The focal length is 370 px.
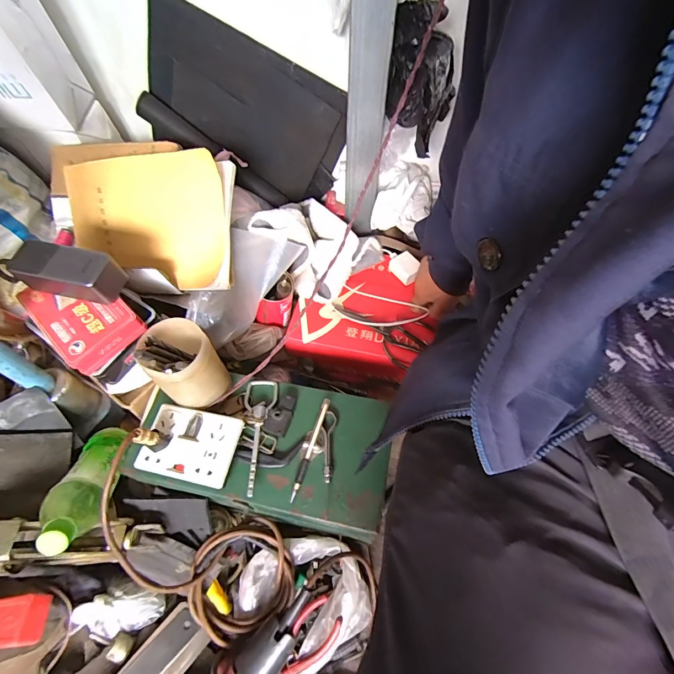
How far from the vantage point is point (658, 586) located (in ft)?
0.693

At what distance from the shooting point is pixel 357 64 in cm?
47.6

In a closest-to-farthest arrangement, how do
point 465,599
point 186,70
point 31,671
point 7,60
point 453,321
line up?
point 465,599 → point 453,321 → point 31,671 → point 7,60 → point 186,70

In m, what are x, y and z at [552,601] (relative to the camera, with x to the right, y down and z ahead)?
(0.104, 0.127, 0.177)

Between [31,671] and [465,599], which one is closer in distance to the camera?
[465,599]

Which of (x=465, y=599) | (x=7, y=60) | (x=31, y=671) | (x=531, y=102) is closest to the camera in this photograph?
(x=531, y=102)

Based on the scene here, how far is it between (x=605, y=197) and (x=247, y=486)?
42.9cm

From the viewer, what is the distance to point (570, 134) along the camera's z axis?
0.469 ft

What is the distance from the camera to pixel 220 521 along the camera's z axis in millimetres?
519

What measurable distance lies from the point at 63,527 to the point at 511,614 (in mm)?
424

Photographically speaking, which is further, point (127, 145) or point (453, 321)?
point (127, 145)

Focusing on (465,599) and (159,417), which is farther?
(159,417)

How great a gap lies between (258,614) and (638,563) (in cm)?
41.3

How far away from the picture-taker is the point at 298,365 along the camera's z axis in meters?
0.657

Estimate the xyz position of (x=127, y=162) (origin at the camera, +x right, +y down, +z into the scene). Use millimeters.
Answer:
(-310, -259, 546)

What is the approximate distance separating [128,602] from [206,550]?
114 millimetres

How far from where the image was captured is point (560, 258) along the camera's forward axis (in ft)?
0.392

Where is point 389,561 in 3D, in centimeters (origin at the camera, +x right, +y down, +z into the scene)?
(3.0, 13.1, 21.5)

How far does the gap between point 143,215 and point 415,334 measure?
468 mm

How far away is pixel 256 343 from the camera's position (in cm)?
61.7

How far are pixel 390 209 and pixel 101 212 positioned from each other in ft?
1.522

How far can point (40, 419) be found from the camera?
0.515 meters

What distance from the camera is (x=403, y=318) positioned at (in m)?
0.629
